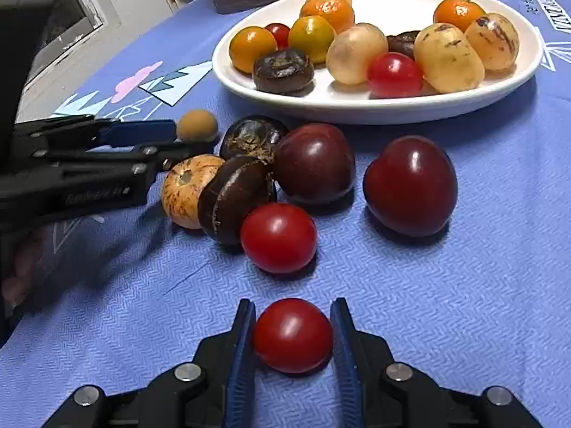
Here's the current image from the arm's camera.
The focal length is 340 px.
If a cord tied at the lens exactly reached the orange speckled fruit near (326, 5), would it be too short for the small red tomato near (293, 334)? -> no
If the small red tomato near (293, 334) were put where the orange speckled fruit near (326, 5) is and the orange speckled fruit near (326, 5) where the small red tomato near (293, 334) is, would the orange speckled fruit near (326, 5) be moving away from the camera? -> no
